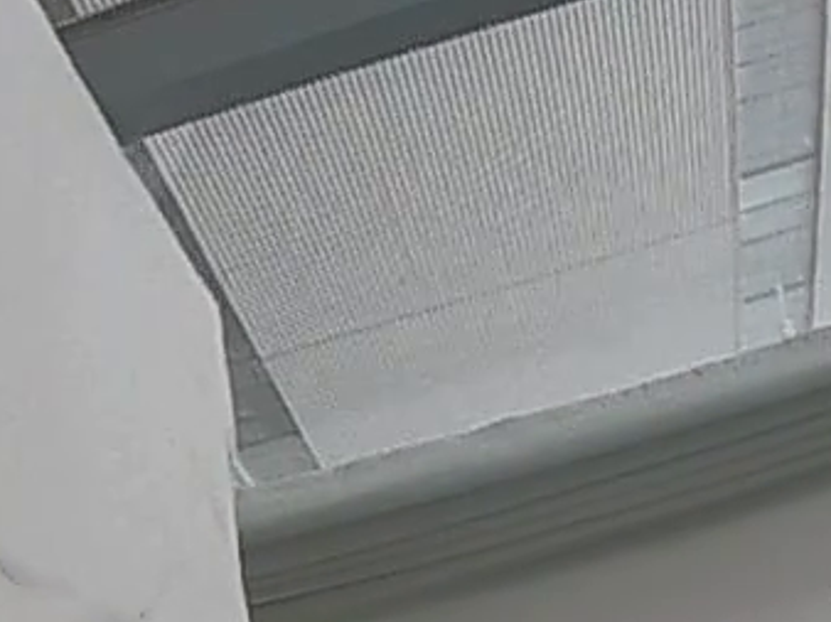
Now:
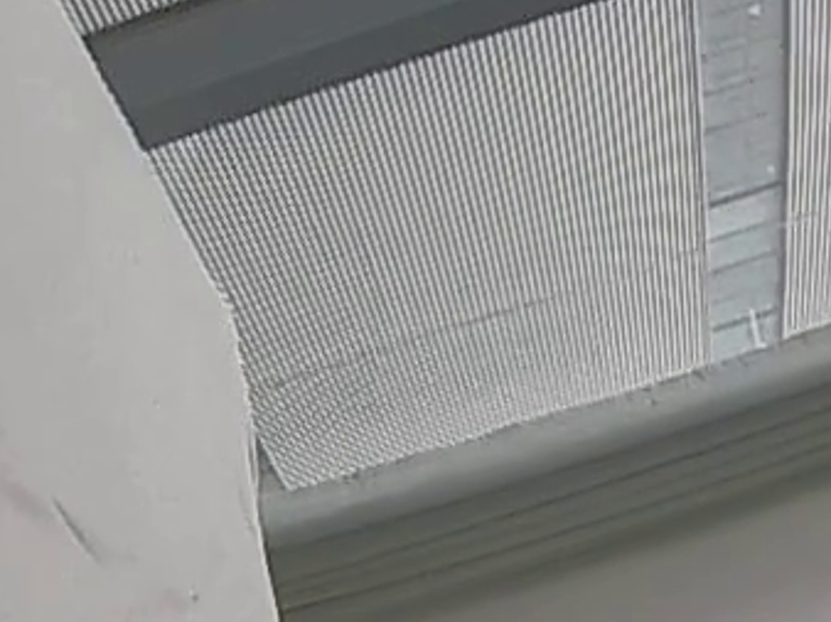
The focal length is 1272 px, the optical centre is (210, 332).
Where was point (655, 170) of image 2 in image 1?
[681, 148]
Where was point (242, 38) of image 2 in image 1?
[248, 20]
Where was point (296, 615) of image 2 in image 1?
[279, 612]
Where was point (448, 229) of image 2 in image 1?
[448, 219]
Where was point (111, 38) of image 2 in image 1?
[104, 24]
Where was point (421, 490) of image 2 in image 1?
[418, 480]
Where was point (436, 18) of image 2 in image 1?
[430, 8]
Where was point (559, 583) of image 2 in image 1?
[560, 576]
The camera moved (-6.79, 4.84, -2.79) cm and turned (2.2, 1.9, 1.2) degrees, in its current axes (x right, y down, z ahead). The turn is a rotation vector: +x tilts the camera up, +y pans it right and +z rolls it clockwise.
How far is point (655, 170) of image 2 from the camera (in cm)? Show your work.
In image 1: (681, 148)
Lens distortion: too large to triangulate
Depth by eye ≈ 170.3 cm
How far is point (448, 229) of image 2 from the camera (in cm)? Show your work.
In image 1: (448, 219)
Lens distortion: small
With the camera's turn undone = (448, 219) rotated by (-2.2, -1.9, -1.2) degrees = (402, 264)
Disparity in x = 402 − 448 = -46 px
Pixels from centre = 402 − 210 = 192 px
Depth = (focal length × move right − pixels from centre × move ahead) ÷ disparity = (1272 × (-6.79) − 192 × (-2.79)) ÷ (-46) = (-8636.88 − (-535.68)) ÷ (-46) = -8101.2 ÷ (-46) = 176.1 cm
